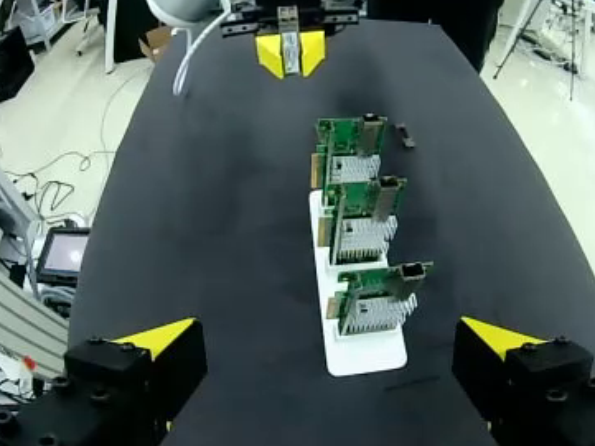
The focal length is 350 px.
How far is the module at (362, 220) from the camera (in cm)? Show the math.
Actual span: about 6.5 cm
Edges: (320, 220), (396, 220)
Apparent span = 396 - 320 = 76 px
Distance = focal length * actual span / apparent span = 350 * 6.5 / 76 = 29.9 cm
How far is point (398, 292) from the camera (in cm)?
24.1
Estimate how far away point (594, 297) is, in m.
0.36
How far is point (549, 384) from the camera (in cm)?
6.6
